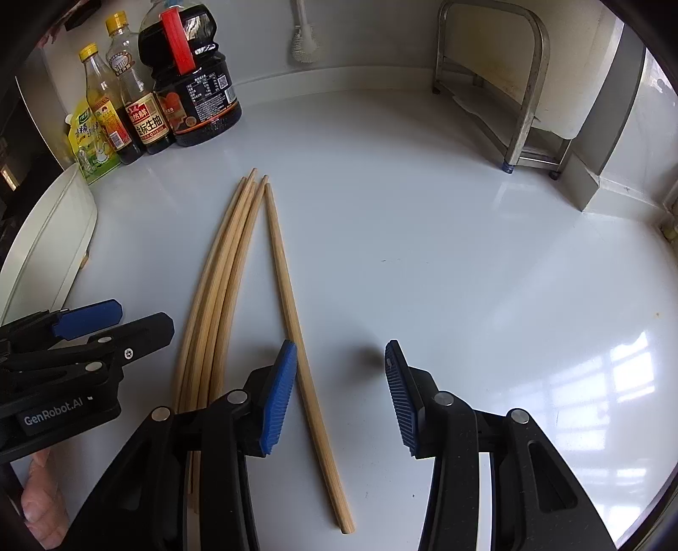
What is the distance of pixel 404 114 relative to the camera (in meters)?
0.254

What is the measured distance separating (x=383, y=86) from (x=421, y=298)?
34.5 centimetres

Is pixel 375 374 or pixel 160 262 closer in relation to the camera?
pixel 375 374

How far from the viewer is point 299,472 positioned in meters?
0.103

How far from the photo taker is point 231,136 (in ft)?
0.857

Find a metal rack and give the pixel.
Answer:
[533,90]

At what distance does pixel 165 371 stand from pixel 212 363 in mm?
39

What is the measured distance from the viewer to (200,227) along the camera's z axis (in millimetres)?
186

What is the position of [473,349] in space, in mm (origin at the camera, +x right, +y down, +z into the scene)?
(72, 33, 126)

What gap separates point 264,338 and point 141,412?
10.3 centimetres

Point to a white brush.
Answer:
[303, 38]

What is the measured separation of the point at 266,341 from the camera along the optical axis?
13.7 cm

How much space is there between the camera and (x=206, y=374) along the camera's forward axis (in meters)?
0.125

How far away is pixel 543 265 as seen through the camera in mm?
146

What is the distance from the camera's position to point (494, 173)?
0.194m

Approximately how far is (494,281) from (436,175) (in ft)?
0.341

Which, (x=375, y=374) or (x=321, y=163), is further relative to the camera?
(x=321, y=163)

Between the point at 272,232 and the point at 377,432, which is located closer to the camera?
the point at 377,432

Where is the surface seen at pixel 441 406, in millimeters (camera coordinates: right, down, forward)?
(32, 37, 72)
